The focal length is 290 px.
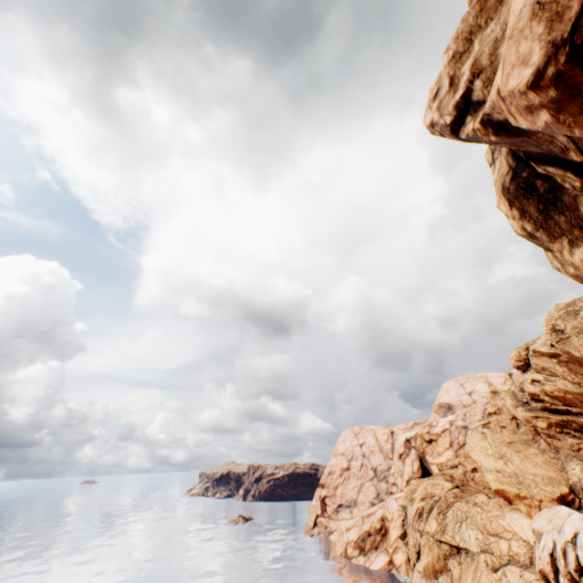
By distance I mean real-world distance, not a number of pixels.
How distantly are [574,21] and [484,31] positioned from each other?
4202mm

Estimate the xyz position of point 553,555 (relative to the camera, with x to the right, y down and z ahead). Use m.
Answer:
(27.69, 27.87, 30.94)

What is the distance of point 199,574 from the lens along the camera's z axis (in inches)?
2257

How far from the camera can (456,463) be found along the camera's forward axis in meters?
56.7

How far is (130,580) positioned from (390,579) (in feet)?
158

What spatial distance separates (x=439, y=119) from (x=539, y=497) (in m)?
51.9

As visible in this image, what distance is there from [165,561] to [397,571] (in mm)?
49396

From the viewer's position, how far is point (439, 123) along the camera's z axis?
311 inches

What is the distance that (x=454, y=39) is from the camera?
7.18 metres

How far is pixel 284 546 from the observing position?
72355 mm

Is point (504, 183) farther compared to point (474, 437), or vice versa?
point (474, 437)

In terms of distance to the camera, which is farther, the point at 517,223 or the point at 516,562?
the point at 516,562

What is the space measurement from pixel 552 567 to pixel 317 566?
44991 millimetres

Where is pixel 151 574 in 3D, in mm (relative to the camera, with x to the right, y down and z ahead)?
(-27741, 56240, 58124)

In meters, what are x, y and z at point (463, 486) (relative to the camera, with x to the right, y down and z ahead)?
(30.80, 34.85, 52.22)

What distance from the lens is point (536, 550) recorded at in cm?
3528

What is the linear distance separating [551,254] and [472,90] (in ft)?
16.1

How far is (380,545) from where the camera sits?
60.6 metres

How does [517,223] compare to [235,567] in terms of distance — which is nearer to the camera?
[517,223]

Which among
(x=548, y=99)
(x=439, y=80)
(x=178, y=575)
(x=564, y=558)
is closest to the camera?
(x=548, y=99)

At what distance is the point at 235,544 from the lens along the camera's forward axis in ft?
247

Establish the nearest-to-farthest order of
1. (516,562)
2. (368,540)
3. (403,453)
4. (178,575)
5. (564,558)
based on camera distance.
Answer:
(564,558)
(516,562)
(178,575)
(368,540)
(403,453)

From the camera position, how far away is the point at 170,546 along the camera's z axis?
75762mm
